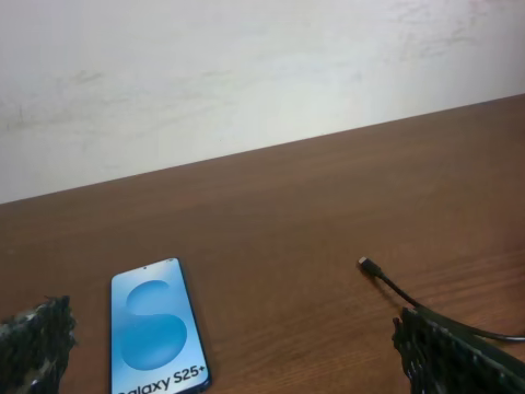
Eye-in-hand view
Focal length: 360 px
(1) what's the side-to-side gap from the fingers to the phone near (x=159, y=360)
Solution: 2.6 in to the left, approximately.
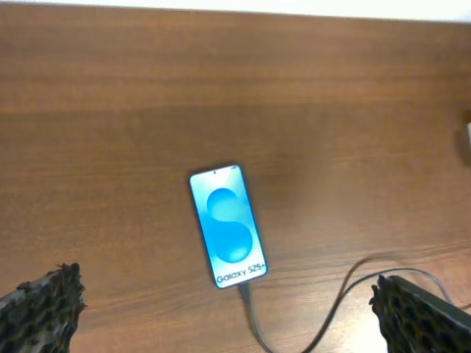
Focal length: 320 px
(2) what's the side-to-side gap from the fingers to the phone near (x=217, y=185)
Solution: 0.9 in to the left, approximately.
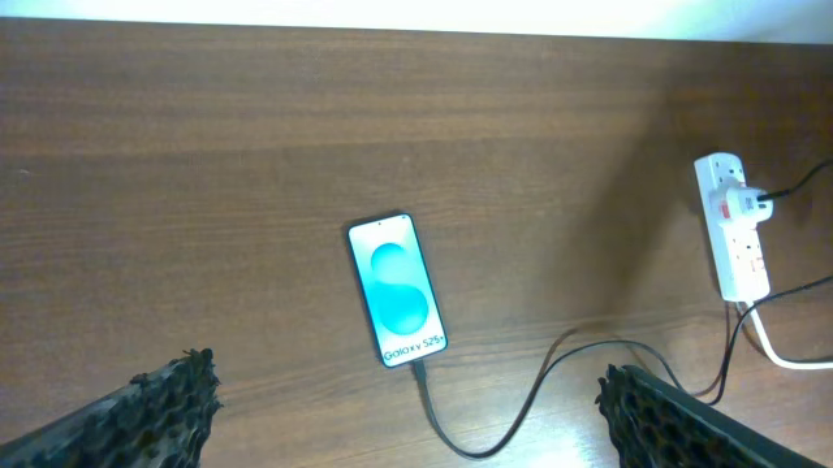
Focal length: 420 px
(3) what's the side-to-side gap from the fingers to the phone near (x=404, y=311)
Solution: 0.6 in to the left, approximately.
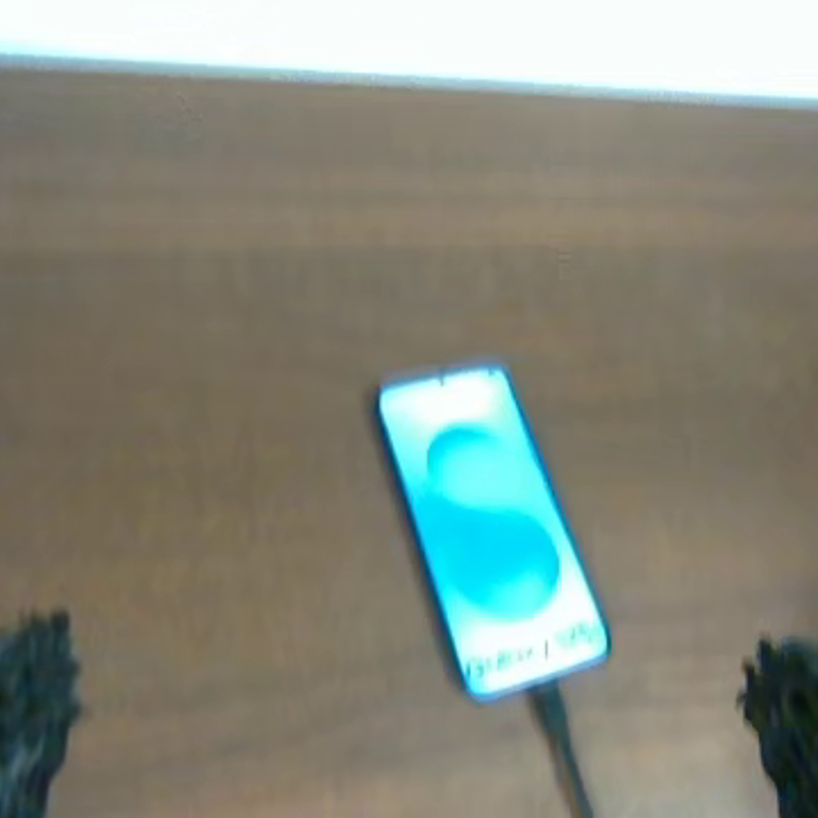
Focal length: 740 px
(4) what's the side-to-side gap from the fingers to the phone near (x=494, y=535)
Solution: 1.3 in to the right, approximately.
